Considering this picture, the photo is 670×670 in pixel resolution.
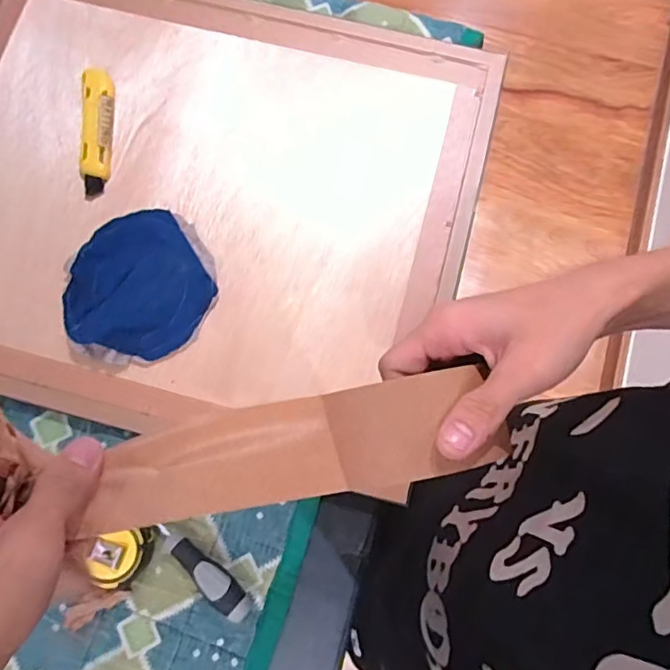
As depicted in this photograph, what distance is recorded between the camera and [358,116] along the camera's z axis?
2.069 ft

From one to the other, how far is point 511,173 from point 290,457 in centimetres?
135.8

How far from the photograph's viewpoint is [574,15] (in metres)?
1.59

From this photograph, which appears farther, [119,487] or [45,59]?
[45,59]

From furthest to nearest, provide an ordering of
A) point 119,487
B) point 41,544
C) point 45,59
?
point 45,59 > point 119,487 > point 41,544

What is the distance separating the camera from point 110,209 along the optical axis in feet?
1.91

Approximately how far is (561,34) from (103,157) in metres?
1.46

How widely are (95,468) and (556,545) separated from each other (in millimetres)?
245

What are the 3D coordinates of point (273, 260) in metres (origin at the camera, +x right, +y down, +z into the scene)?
(-0.065, -0.080, 0.588)

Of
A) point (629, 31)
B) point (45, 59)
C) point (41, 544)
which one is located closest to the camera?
point (41, 544)

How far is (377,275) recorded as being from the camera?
57.7 centimetres

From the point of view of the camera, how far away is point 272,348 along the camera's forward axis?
55.9cm

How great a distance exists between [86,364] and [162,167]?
0.23 metres

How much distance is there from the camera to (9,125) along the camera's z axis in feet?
2.00

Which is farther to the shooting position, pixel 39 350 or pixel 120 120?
pixel 120 120

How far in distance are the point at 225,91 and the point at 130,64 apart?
0.12 m

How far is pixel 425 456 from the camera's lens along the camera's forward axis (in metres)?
0.26

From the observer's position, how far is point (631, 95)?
5.011 feet

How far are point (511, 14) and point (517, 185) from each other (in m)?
0.53

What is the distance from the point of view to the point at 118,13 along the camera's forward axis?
649mm

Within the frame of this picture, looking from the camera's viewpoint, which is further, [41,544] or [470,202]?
[470,202]

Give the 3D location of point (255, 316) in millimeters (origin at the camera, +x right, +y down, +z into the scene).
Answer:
(-81, -19, 568)

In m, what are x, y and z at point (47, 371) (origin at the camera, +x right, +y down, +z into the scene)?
(-0.289, 0.037, 0.555)
